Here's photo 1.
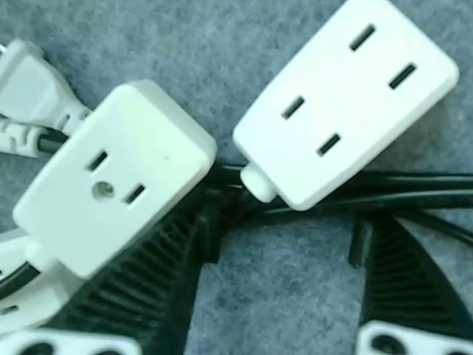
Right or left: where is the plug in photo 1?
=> right
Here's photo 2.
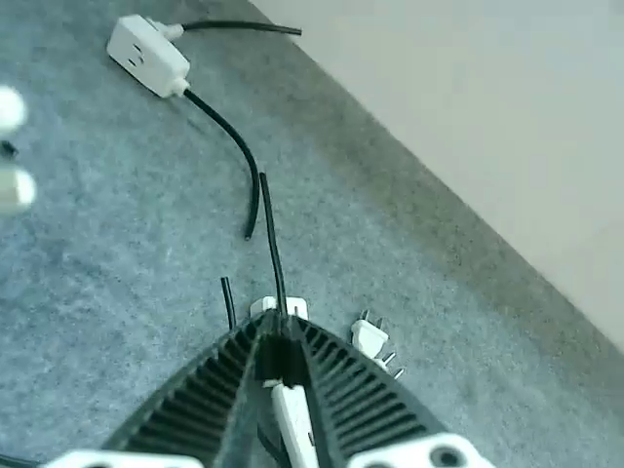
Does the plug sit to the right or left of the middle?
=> left
